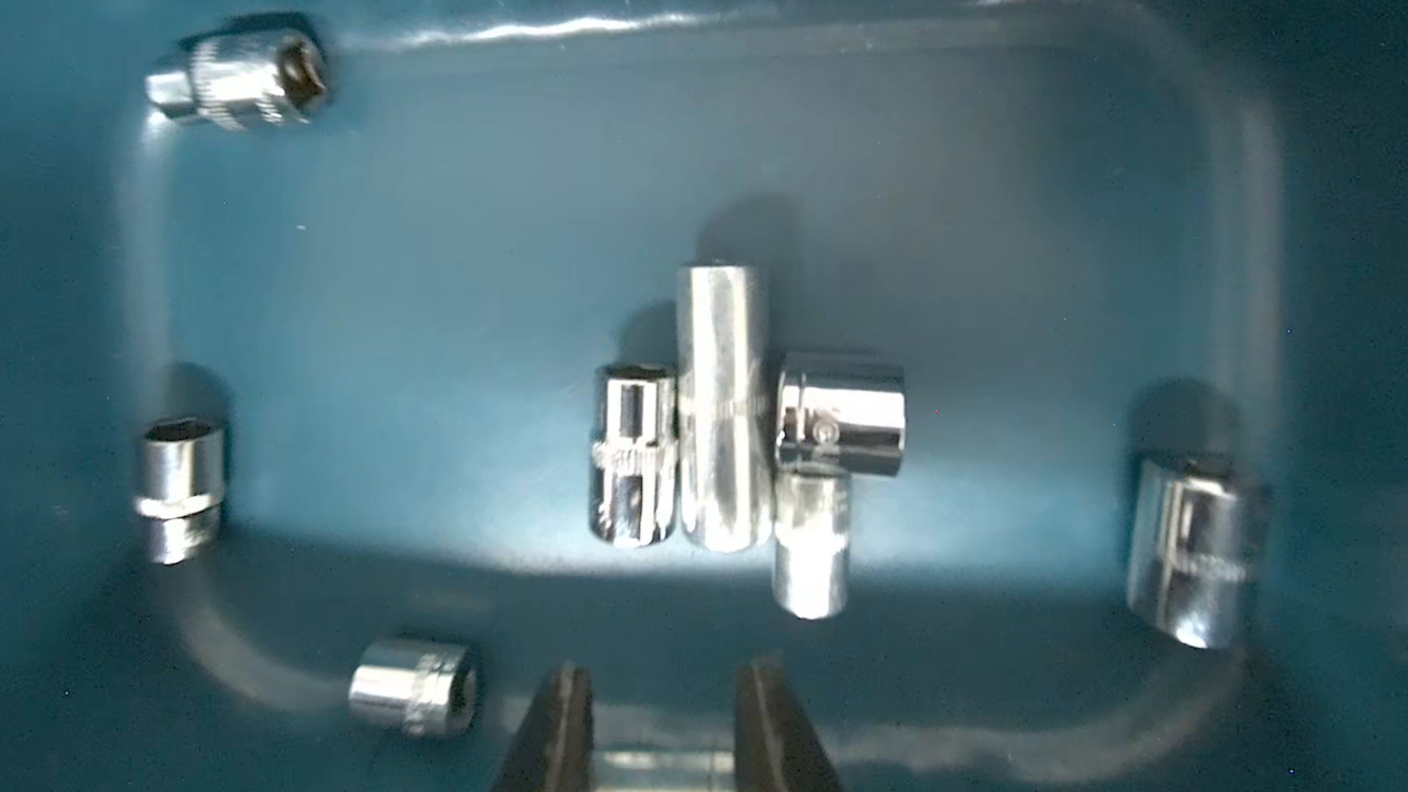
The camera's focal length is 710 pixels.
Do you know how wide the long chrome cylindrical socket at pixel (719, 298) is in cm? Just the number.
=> 1.5
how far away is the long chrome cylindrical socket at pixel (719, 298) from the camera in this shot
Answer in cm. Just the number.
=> 12.2
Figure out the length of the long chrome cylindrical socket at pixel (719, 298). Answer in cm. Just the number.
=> 4.8
